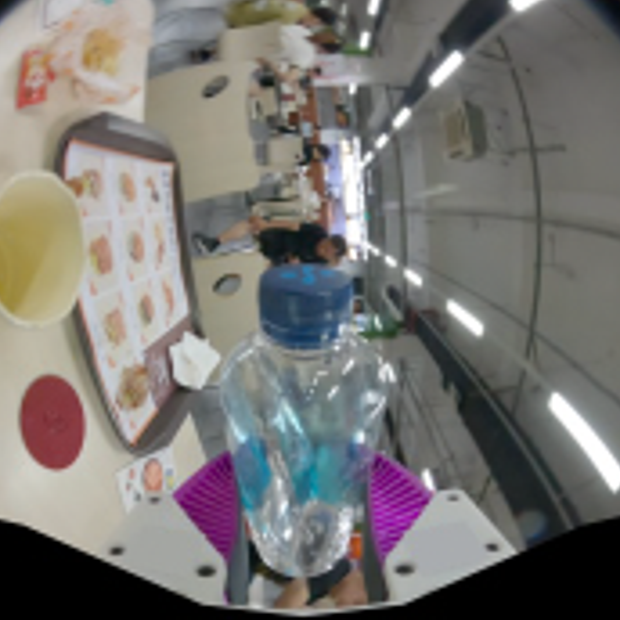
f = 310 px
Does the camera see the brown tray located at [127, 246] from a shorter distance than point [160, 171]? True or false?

True

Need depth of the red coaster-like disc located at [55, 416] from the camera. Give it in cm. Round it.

Approx. 21 centimetres

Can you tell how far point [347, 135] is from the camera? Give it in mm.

Approx. 6773 millimetres

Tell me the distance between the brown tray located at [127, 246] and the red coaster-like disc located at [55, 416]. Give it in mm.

Approx. 232 millimetres

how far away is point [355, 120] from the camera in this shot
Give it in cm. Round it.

Approx. 664 centimetres

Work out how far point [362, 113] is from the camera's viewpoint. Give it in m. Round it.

Approx. 6.54 metres

